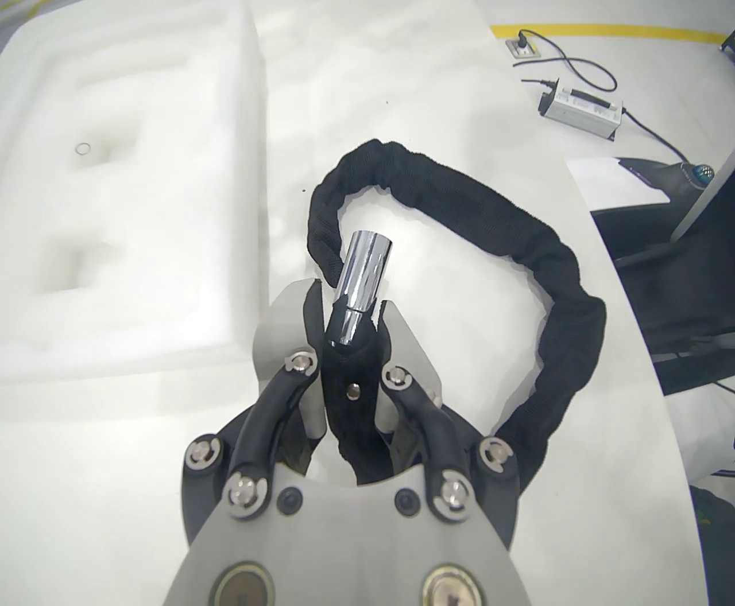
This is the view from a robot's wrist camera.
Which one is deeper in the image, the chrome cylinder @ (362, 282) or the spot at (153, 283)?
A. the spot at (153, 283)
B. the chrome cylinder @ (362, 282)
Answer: A
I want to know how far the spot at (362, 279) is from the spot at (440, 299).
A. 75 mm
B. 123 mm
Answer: A
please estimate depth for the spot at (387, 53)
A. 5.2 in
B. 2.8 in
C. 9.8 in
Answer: C
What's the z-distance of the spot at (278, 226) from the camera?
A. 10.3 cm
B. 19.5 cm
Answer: B
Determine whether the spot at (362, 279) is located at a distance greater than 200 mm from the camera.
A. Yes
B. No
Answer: B
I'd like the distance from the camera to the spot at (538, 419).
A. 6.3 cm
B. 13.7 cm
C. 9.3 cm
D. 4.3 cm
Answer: B
